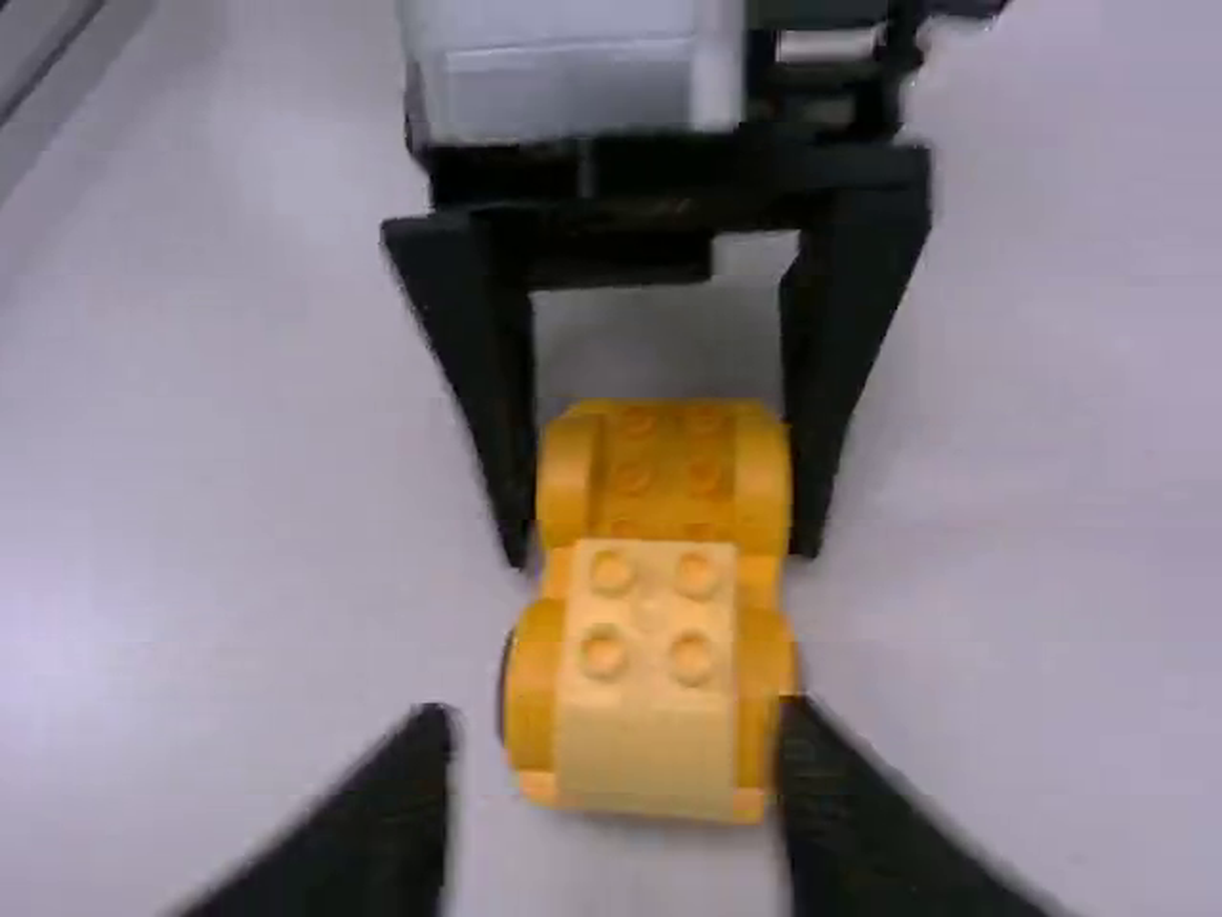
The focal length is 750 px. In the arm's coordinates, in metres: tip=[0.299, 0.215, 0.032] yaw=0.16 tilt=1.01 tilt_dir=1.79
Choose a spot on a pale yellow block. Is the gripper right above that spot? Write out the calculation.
Pale yellow block: pixel (646, 698)
Where the gripper would land: (640, 790)
Offset right in the image ≈ 0.002 m
Offset up in the image ≈ 0.013 m
Image right, in the arm's axes = (cos(yaw), sin(yaw)) = (cos(0.16), sin(0.16)) = (0.987, 0.159)
Image up, in the arm's axes = (-sin(yaw), cos(yaw)) = (-0.159, 0.987)
Move = offset right × image right + offset up × image up = 0.002 × (0.987, 0.159) + 0.013 × (-0.159, 0.987) = (0.000, 0.013) m
New position = tip + move = (0.299, 0.215) + (0.000, 0.013) = (0.299, 0.228) m
Distance to move = √(0.000² + 0.013²) = 0.013 m
Lined up (within 0.02 m)? 0.013 < 0.02, so yes
